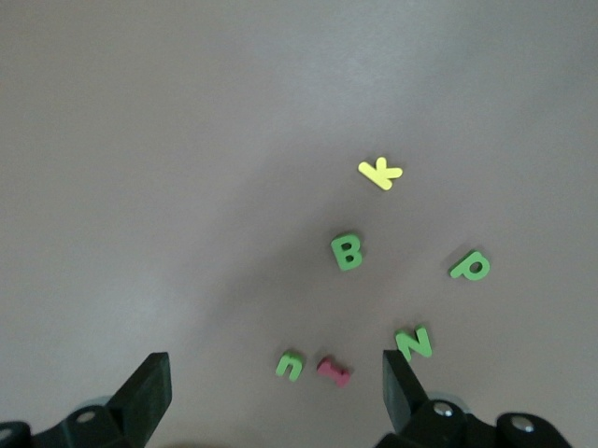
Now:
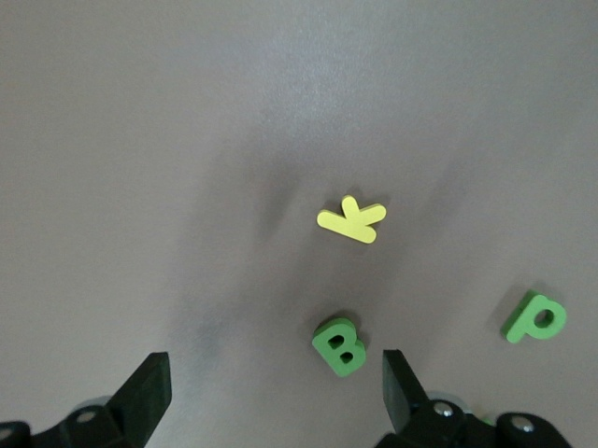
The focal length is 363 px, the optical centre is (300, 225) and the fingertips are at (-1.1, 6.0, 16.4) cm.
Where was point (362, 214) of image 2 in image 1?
[387, 170]
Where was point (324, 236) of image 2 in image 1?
[359, 178]
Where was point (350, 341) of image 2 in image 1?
[354, 249]
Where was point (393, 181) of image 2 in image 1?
[412, 156]
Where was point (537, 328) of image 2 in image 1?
[470, 272]
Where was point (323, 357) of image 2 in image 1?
[335, 255]
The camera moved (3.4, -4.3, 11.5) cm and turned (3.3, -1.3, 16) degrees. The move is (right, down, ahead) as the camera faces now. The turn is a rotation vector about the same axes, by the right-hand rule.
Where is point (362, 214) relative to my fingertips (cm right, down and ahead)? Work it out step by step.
In image 1: (387, 170)
Lens distortion: small
Without the rotation = (387, 170) rotated by (-3.3, 1.3, -16) degrees = (379, 168)
Shift in y = 168 − 214 = -46 px
Pixels from centre = 168 − 225 = -57 px
Depth = (focal length × move down − pixels from centre × move ahead) ÷ shift = (363 × (-4.3) − (-57) × 11.5) ÷ (-46) = (-1560.9 − (-655.5)) ÷ (-46) = -905.4 ÷ (-46) = 19.7 cm
Right of the camera = (x − centre x) × depth ÷ focal length = (362 − 300) × 19.7 ÷ 363 = 3.4 cm
Down from the camera = (y − centre y) × depth ÷ focal length = (214 − 225) × 19.7 ÷ 363 = -0.6 cm
Offset = (right, down, depth) − fingertips = (3.4, -0.6, 19.7) − (-1.1, 6.0, 16.4) = (4.5, -6.6, 3.3) cm
Would closing now pinch that exact spot? no
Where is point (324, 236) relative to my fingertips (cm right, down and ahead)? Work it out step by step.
In image 1: (359, 178)
Lens distortion: small
Without the rotation = (359, 178) rotated by (-3.3, 1.3, -16) degrees = (355, 183)
Shift in y = 183 − 236 = -53 px
Pixels from centre = 183 − 225 = -42 px
Depth = (focal length × move down − pixels from centre × move ahead) ÷ shift = (363 × (-4.3) − (-42) × 11.5) ÷ (-53) = (-1560.9 − (-483)) ÷ (-53) = -1077.9 ÷ (-53) = 20.3 cm
Right of the camera = (x − centre x) × depth ÷ focal length = (324 − 300) × 20.3 ÷ 363 = 1.3 cm
Down from the camera = (y − centre y) × depth ÷ focal length = (236 − 225) × 20.3 ÷ 363 = 0.6 cm
Offset = (right, down, depth) − fingertips = (1.3, 0.6, 20.3) − (-1.1, 6.0, 16.4) = (2.4, -5.4, 3.9) cm
Would closing now pinch that exact spot? no
